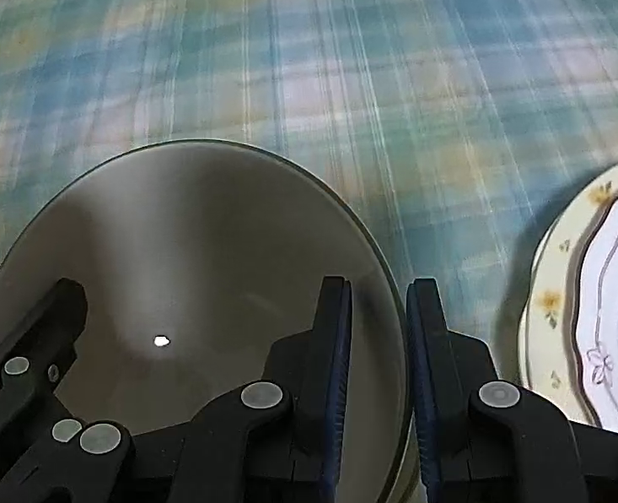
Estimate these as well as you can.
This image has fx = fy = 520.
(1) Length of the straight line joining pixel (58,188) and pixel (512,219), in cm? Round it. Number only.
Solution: 27
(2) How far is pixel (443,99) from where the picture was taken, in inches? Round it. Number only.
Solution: 12
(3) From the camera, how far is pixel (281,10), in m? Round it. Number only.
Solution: 0.34
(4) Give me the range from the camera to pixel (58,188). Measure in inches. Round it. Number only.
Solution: 12
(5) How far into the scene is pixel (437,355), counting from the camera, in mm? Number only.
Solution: 91
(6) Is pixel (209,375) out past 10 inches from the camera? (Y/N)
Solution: N
